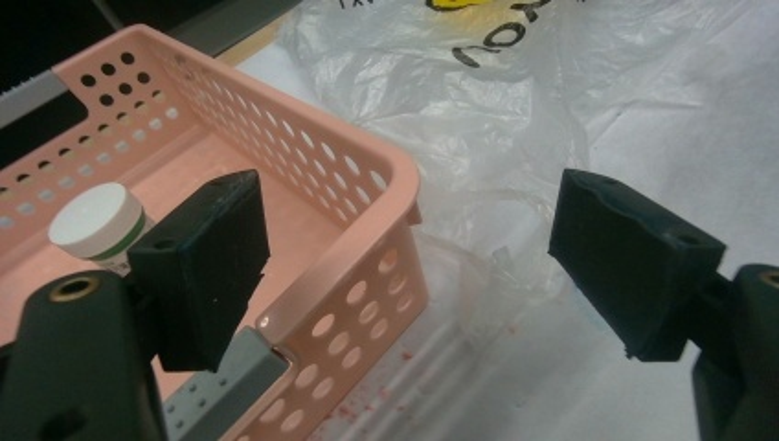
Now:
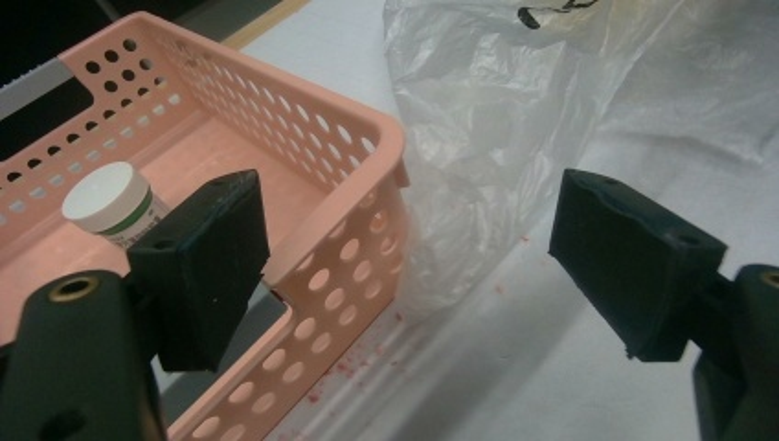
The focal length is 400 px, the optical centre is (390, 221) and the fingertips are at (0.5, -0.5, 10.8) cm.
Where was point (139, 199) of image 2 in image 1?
[132, 224]
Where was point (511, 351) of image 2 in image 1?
[525, 399]
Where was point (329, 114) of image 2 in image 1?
[335, 143]
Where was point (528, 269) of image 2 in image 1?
[544, 309]
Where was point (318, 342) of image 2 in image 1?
[320, 388]
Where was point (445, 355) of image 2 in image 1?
[455, 400]
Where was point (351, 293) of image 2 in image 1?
[357, 334]
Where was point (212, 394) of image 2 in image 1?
out of view
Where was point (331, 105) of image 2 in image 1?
[338, 134]
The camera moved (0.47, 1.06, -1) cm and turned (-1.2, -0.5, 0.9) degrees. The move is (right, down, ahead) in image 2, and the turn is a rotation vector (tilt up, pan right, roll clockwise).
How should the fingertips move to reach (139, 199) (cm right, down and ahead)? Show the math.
Same point in image 1: (132, 224)
Lens distortion: small
Without the rotation = (132, 224) rotated by (1.2, 0.5, -0.9) degrees = (137, 220)
Shift in y = 220 - 199 = 21 px
Pixels from centre = 220 - 221 = -1 px
Depth = (focal length × move down - pixels from centre × move ahead) / shift = (400 × 1.06 - (-1) × (-1)) / 21 = (424 - 1) / 21 = 423 / 21 = 20.1 cm
Right of the camera = (x - centre x) × depth / focal length = (139 - 390) × 20.1 / 400 = -12.6 cm
Down from the camera = (y - centre y) × depth / focal length = (199 - 221) × 20.1 / 400 = -1.1 cm
Offset = (right, down, depth) - fingertips = (-12.6, -1.1, 20.1) - (0.5, -0.5, 10.8) = (-13.1, -0.6, 9.3) cm
Would the fingertips close on that exact spot? no
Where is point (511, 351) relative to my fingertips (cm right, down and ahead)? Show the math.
Same point in image 1: (525, 399)
Lens distortion: small
Without the rotation = (525, 399) rotated by (1.2, 0.5, -0.9) degrees = (530, 387)
Shift in y = 387 - 351 = 36 px
Pixels from centre = 387 - 221 = 166 px
Depth = (focal length × move down - pixels from centre × move ahead) / shift = (400 × 1.06 - 166 × (-1)) / 36 = (424 - (-166)) / 36 = 590 / 36 = 16.4 cm
Right of the camera = (x - centre x) × depth / focal length = (511 - 390) × 16.4 / 400 = 5.0 cm
Down from the camera = (y - centre y) × depth / focal length = (351 - 221) × 16.4 / 400 = 5.3 cm
Offset = (right, down, depth) - fingertips = (5.0, 5.3, 16.4) - (0.5, -0.5, 10.8) = (4.5, 5.8, 5.6) cm
Would the fingertips close on that exact spot? no
